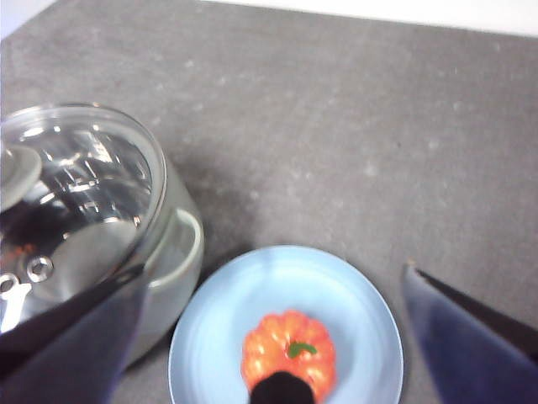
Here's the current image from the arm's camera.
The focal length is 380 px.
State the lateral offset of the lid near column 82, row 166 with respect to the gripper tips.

200 millimetres left

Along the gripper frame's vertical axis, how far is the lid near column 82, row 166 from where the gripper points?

37 millimetres down

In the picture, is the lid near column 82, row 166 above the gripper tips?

Yes

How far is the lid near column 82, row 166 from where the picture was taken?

About 396 millimetres

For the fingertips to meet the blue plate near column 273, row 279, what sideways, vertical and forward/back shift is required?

2 millimetres left, 144 millimetres down, 218 millimetres forward

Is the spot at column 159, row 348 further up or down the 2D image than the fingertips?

Down

